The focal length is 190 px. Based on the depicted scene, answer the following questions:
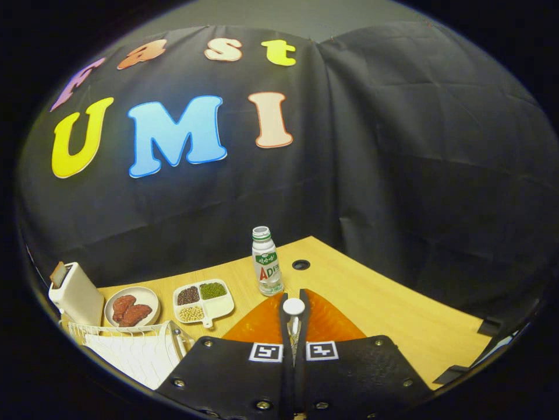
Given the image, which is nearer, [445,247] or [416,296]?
[416,296]

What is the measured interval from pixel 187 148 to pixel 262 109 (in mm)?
364

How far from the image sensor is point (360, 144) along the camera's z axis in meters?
0.76

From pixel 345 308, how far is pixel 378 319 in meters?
0.08

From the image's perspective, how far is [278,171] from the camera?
79.6 cm

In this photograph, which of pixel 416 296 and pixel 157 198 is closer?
pixel 416 296

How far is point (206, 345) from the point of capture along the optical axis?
6.1 centimetres

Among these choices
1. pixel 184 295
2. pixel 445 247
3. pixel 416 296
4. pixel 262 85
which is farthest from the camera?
pixel 262 85

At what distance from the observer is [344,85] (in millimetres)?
728

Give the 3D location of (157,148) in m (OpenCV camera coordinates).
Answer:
(-0.421, -0.242, 0.523)

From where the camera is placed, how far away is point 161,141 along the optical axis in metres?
0.53

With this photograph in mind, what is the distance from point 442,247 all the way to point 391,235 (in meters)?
0.25

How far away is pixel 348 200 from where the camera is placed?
873 millimetres

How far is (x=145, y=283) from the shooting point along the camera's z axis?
18.71 inches

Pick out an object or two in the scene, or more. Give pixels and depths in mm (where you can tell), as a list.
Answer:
- white box-shaped appliance (75, 295)
- small bottle (268, 270): 371 mm
- orange plate (329, 324): 87 mm
- spoon (294, 307)
- wooden table (385, 303): 322 mm
- white wire rack (123, 338)

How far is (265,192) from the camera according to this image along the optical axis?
78.4 centimetres

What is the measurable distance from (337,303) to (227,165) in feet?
2.04

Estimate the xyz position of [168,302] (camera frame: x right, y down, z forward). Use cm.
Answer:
(-30.3, 27.3, 38.6)
